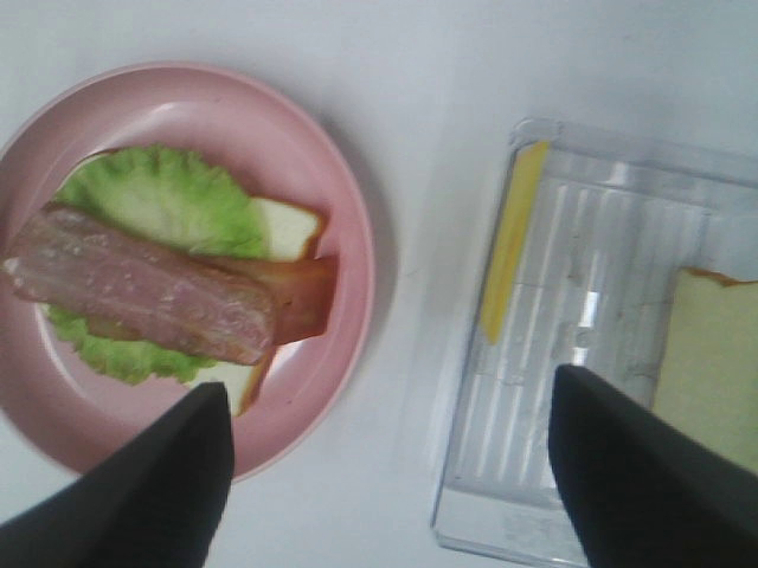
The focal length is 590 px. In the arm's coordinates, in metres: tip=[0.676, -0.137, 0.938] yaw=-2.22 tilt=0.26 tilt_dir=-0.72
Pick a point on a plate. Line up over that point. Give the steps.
Plate: at (77, 413)
Going straight down, the gripper lands at: (364, 288)
Gap right in the picture ≈ -0.148 m
Gap up in the picture ≈ -0.070 m
Picture right, in the arm's axes = (cos(yaw), sin(yaw)) = (cos(-2.22), sin(-2.22)) = (-0.605, -0.797)
Picture up, in the arm's axes = (-sin(yaw), cos(yaw)) = (0.797, -0.605)
Move = gap right × picture right + gap up × picture up = -0.148 × (-0.605, -0.797) + (-0.070) × (0.797, -0.605) = (0.034, 0.160) m
Target = tip + move = (0.676, -0.137) + (0.034, 0.160) = (0.710, 0.023) m
Length of the move = √(0.034² + 0.160²) = 0.164 m
Lined up already (within 0.02 m)? 0.164 ≥ 0.02, so no
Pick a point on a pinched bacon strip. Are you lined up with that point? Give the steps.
Pinched bacon strip: at (69, 260)
Going straight down, the gripper lands at: (364, 288)
Gap right in the picture ≈ -0.142 m
Gap up in the picture ≈ 0.012 m
Picture right, in the arm's axes = (cos(yaw), sin(yaw)) = (cos(-2.22), sin(-2.22)) = (-0.605, -0.797)
Picture up, in the arm's axes = (-sin(yaw), cos(yaw)) = (0.797, -0.605)
Move = gap right × picture right + gap up × picture up = -0.142 × (-0.605, -0.797) + 0.012 × (0.797, -0.605) = (0.095, 0.106) m
Target = tip + move = (0.676, -0.137) + (0.095, 0.106) = (0.771, -0.031) m
Length of the move = √(0.095² + 0.106²) = 0.142 m
Lined up (within 0.02 m)? 0.142 ≥ 0.02, so no
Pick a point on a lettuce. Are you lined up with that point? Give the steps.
Lettuce: at (156, 192)
Going straight down, the gripper lands at: (364, 288)
Gap right in the picture ≈ -0.102 m
Gap up in the picture ≈ 0.045 m
Picture right, in the arm's axes = (cos(yaw), sin(yaw)) = (cos(-2.22), sin(-2.22)) = (-0.605, -0.797)
Picture up, in the arm's axes = (-sin(yaw), cos(yaw)) = (0.797, -0.605)
Move = gap right × picture right + gap up × picture up = -0.102 × (-0.605, -0.797) + 0.045 × (0.797, -0.605) = (0.098, 0.054) m
Target = tip + move = (0.676, -0.137) + (0.098, 0.054) = (0.774, -0.083) m
Length of the move = √(0.098² + 0.054²) = 0.112 m
Lined up (within 0.02 m)? 0.112 ≥ 0.02, so no
